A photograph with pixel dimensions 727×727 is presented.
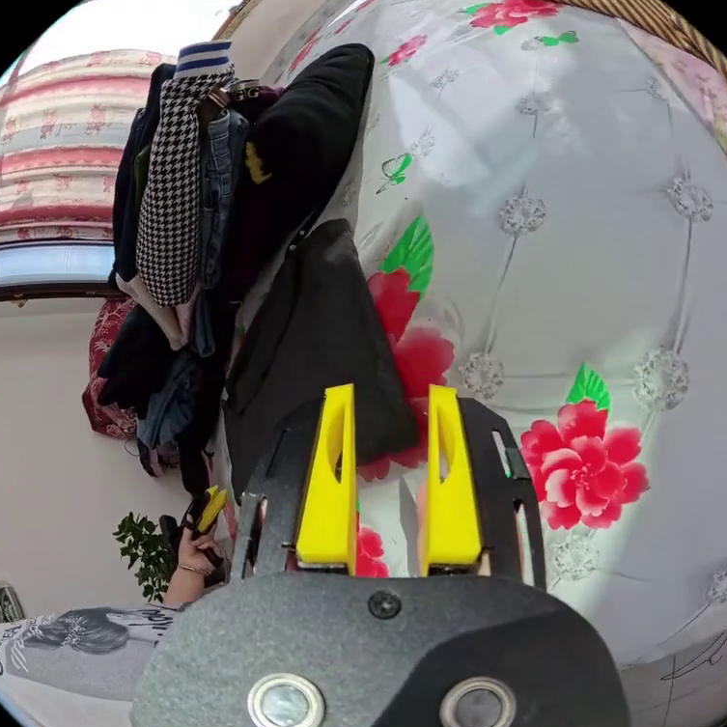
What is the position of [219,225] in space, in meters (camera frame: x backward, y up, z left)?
(-0.365, 0.220, 0.225)

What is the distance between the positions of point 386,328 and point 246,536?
0.215m

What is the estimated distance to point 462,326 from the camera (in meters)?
0.195

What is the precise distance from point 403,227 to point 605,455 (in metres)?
0.249

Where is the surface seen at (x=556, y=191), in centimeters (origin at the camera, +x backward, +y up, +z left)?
(-13.9, 12.4, -13.2)

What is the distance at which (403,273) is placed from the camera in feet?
0.795

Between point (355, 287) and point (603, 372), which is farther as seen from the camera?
point (355, 287)

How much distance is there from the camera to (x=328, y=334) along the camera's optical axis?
0.311 metres

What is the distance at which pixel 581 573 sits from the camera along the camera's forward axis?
0.103 m

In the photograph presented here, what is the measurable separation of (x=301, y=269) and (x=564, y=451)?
36.8 cm

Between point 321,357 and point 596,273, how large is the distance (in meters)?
0.280

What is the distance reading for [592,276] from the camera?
126mm

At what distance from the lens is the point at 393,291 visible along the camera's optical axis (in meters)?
0.250

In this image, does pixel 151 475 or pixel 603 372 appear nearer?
pixel 603 372

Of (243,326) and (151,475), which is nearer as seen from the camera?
(243,326)

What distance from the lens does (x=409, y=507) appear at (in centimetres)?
21.9

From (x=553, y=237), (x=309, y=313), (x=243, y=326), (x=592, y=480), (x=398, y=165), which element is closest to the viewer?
(x=592, y=480)

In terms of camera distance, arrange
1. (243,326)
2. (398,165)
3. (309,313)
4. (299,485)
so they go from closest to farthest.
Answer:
(299,485) < (398,165) < (309,313) < (243,326)

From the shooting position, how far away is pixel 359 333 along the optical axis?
0.271 m

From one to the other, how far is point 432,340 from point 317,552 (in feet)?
0.605

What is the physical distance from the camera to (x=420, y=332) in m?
0.224

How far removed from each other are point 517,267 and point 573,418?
106 mm

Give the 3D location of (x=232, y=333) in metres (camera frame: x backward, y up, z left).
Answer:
(-0.671, 0.084, 0.347)
